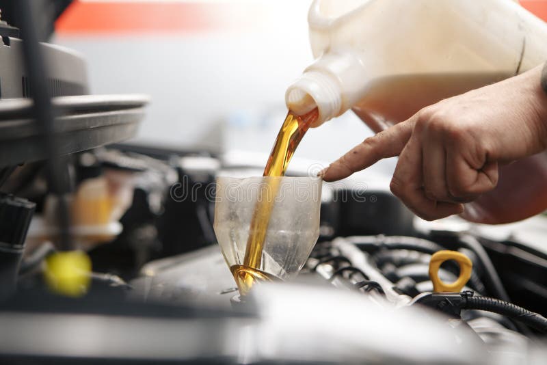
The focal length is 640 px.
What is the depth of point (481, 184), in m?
0.529
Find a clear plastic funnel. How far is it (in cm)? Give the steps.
Pixel: (266, 225)
Edges: (236, 281), (295, 177)
Apparent size = sqrt((295 - 236)^2 + (281 - 177)^2) = 120 px
Actual size: about 10.5 cm
Distance from the camera = focal length * actual size / apparent size = 640 * 10.5 / 120 = 56.0 cm
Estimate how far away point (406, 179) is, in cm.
54.8
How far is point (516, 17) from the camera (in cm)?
61.9
